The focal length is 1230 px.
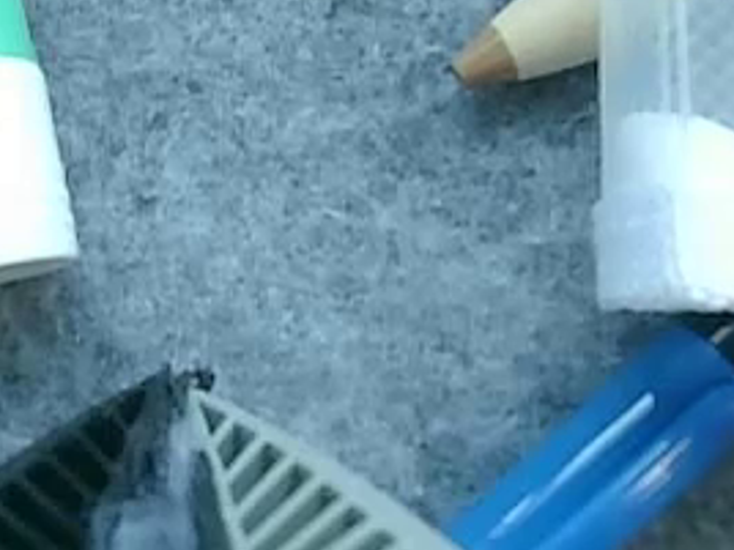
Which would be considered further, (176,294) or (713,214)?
(176,294)

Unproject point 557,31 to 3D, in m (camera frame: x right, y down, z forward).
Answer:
(0.020, -0.026, 0.133)

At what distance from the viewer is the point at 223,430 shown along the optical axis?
123mm

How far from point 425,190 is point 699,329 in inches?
1.26

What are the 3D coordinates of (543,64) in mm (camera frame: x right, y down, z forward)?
(19, -23, 135)

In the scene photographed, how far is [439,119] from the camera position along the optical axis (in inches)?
5.48

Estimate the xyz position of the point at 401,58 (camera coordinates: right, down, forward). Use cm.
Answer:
(0.4, -2.4, 14.0)

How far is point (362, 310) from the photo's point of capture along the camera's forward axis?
13.8 centimetres

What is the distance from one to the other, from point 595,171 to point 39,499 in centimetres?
6.9

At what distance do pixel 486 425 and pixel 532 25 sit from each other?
43 millimetres

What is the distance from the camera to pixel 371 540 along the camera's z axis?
0.106 meters

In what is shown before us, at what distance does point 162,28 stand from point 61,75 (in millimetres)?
13

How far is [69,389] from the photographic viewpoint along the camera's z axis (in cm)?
13.8

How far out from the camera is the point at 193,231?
5.47 inches

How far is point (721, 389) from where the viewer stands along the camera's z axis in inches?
5.13

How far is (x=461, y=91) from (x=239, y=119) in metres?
0.025

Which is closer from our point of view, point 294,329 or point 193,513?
point 193,513

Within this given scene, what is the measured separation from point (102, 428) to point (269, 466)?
17mm

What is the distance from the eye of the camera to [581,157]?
0.455ft

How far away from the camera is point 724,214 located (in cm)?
10.8

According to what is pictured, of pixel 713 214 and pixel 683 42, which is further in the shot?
pixel 683 42
